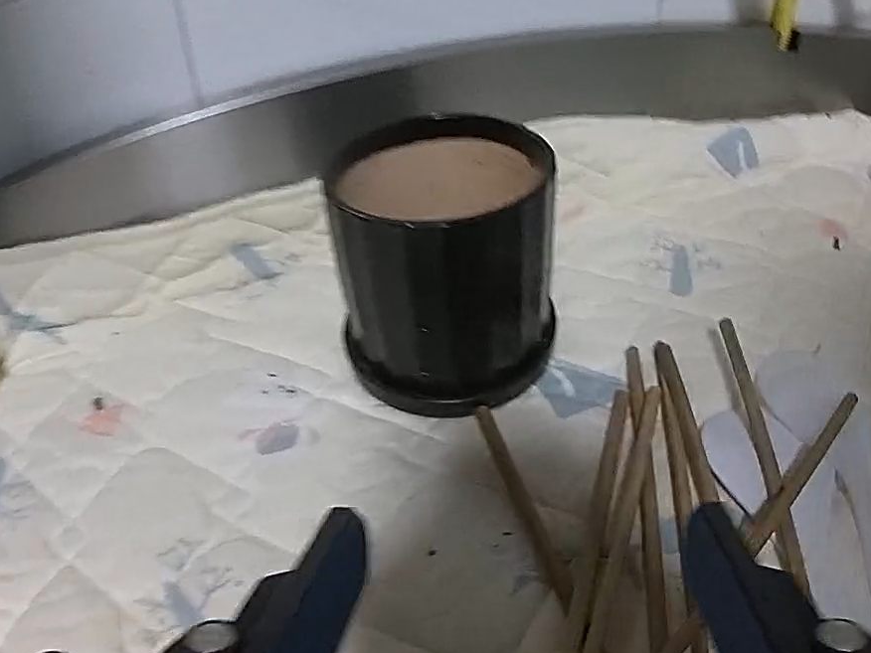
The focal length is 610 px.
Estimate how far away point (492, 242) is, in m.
0.235
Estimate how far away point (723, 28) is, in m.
0.415
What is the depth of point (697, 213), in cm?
41.4
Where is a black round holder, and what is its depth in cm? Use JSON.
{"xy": [448, 302], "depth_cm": 25.0}
